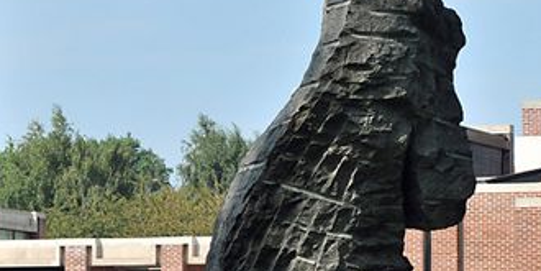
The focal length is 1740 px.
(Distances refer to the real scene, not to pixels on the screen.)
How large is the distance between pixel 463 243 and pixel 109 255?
33.1 ft

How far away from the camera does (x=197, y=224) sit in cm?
5654

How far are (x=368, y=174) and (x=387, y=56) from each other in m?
0.80

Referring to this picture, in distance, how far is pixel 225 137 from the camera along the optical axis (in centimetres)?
7609

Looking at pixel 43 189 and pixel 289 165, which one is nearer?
pixel 289 165

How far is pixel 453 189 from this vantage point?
11.8m

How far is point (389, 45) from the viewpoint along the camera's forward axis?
11.6m

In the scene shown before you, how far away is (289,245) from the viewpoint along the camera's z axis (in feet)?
37.5

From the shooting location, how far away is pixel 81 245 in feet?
135

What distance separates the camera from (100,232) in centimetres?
6021

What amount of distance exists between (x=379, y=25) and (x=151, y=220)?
46861 mm

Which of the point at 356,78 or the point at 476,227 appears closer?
the point at 356,78

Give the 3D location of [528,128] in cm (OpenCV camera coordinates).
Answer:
(706, -18, 4747)

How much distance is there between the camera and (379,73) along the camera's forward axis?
1150cm

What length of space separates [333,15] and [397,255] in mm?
1675

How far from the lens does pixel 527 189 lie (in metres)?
33.9

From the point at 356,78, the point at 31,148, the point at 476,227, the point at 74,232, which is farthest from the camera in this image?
the point at 31,148

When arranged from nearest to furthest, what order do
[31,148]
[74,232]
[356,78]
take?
[356,78] < [74,232] < [31,148]

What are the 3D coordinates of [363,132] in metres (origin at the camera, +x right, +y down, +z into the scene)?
(0.61, -0.02, 11.50)

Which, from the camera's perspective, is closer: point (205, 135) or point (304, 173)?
point (304, 173)

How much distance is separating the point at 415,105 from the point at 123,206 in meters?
50.2

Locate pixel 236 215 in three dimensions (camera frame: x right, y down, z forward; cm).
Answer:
(-22, 53, 1147)

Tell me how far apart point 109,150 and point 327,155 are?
61.8m
